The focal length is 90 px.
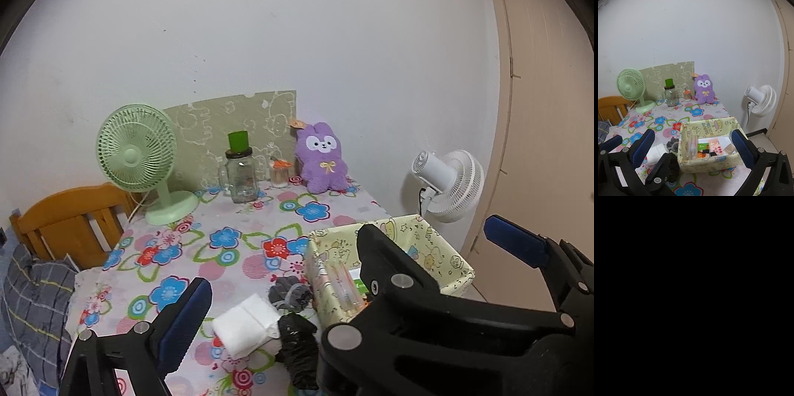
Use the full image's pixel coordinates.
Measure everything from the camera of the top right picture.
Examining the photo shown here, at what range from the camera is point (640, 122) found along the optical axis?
475 mm

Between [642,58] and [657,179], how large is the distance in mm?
772

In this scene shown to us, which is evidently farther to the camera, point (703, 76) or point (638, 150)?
point (703, 76)

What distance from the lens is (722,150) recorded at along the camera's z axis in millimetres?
264

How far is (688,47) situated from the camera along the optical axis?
2.010 ft

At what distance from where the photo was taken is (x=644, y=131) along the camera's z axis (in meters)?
0.404

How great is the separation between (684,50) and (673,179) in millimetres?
729

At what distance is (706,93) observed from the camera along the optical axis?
24.23 inches

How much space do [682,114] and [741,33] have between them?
81.0 centimetres

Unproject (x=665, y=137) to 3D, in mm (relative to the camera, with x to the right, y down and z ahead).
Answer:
(-135, 174, 371)

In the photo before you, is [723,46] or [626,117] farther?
[723,46]

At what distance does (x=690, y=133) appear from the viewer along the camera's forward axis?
0.324m

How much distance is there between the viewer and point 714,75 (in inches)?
28.22

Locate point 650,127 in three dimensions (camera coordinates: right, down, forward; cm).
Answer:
(-24.0, 15.5, 43.2)

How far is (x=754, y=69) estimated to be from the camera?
0.716 m

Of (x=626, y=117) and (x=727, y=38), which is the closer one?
(x=626, y=117)

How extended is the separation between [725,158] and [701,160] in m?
0.057

